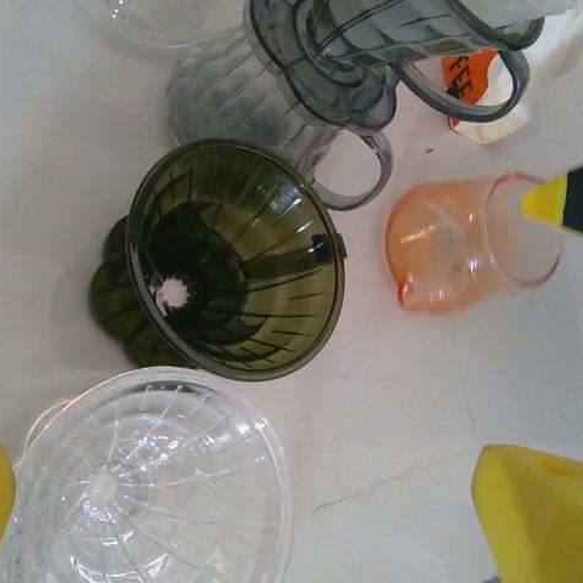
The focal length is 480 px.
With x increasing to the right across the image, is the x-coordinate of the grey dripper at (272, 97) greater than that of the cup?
no
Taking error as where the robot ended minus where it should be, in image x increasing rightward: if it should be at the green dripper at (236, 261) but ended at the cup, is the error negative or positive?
positive
